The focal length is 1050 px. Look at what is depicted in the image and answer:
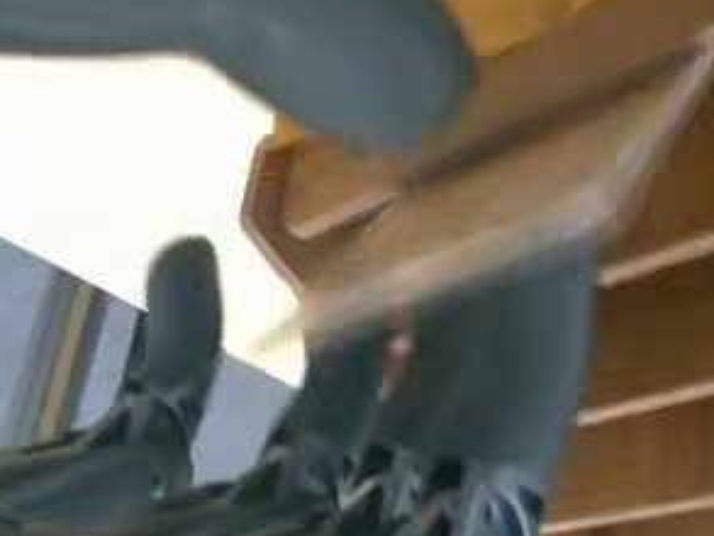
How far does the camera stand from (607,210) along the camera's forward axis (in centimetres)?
11.8

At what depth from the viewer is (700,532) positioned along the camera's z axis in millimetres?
199

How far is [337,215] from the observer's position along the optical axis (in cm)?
17.2

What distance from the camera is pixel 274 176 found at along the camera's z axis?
0.18 meters

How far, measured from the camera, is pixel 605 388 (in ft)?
0.57

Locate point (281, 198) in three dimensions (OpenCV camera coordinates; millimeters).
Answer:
(-12, -12, 183)

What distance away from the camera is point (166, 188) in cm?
29.3

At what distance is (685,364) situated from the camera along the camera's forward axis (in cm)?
16.4

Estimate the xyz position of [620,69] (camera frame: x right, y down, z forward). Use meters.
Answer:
(0.034, -0.025, 0.135)

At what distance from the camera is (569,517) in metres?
0.20

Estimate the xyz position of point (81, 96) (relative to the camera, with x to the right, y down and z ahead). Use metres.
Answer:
(-0.066, -0.041, 0.263)

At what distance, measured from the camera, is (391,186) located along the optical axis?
0.537ft
